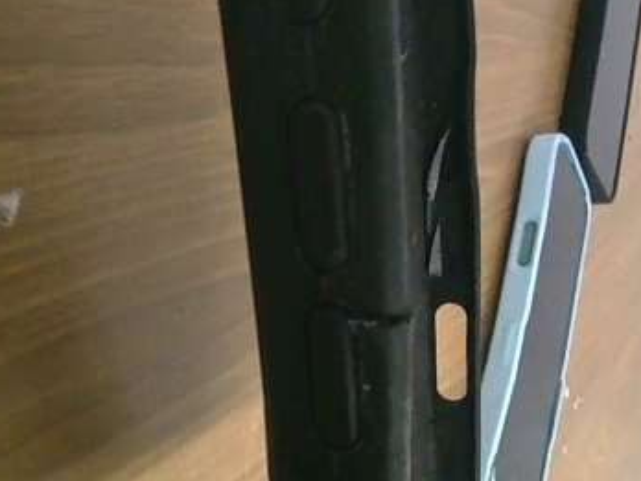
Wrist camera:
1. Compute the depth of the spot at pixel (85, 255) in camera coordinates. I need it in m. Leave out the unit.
0.12
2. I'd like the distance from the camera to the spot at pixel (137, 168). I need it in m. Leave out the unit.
0.13
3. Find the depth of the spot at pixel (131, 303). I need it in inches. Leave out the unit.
5
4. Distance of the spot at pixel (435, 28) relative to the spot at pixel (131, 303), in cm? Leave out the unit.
7
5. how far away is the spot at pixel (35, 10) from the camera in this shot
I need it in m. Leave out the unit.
0.11
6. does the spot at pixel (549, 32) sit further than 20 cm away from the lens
yes
